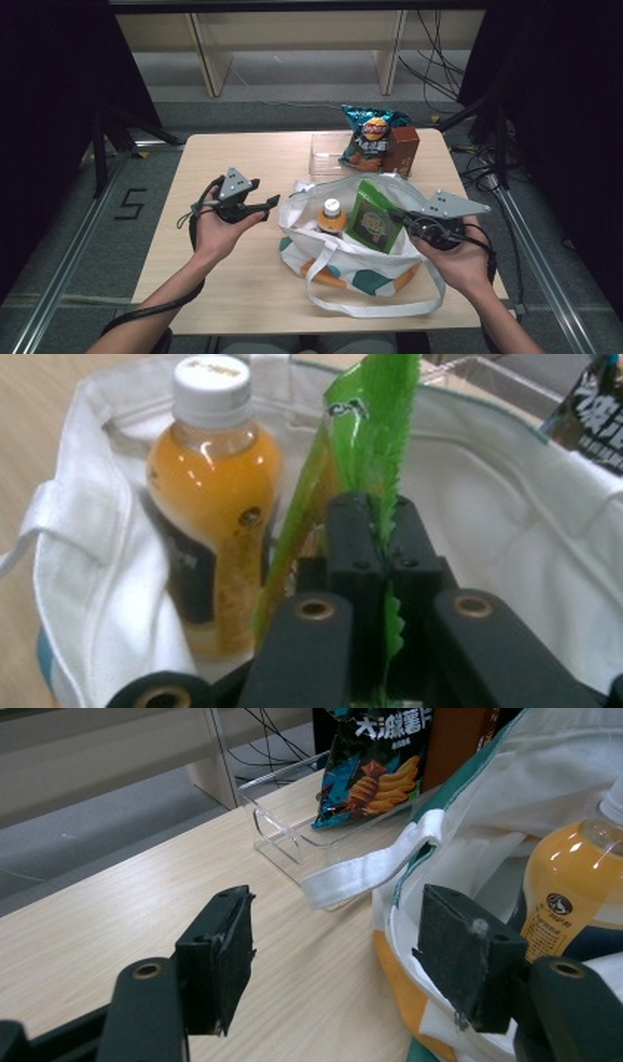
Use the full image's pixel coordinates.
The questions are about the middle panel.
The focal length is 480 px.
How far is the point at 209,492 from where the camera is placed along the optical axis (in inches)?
7.72

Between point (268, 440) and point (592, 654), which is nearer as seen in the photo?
point (592, 654)

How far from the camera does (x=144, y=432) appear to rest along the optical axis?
11.30 inches

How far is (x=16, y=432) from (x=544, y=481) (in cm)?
41.0

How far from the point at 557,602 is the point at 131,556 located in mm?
178

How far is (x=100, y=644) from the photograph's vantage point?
0.17m

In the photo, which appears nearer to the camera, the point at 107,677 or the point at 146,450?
the point at 107,677

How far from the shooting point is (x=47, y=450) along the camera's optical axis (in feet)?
1.29

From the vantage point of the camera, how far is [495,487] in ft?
0.75

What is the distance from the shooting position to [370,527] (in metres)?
0.09

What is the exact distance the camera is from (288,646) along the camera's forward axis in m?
0.06

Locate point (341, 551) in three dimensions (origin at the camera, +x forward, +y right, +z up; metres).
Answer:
(0.082, 0.005, -0.003)

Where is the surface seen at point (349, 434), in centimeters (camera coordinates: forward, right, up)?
(12.7, 1.0, 2.6)

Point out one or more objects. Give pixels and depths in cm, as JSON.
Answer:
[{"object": "bag", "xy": [561, 520], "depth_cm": 18.9}]

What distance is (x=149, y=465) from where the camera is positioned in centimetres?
20.4

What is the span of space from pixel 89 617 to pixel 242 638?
0.11 meters

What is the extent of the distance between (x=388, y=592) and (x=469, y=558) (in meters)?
0.20

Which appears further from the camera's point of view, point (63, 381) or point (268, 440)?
point (63, 381)
